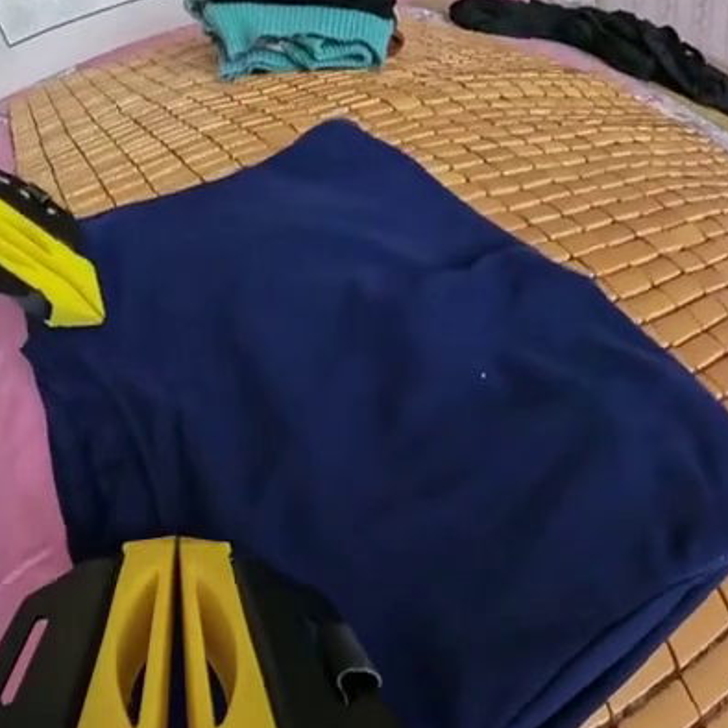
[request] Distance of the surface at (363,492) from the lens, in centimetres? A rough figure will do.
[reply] about 23cm
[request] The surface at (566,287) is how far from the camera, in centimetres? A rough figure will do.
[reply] about 34cm
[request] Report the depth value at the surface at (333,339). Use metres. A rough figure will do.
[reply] about 0.29m
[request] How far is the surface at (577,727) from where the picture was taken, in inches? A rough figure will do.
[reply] about 6in
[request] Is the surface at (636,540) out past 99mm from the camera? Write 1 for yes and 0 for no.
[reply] 1
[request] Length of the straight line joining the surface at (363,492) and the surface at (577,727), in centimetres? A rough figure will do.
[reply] about 13cm
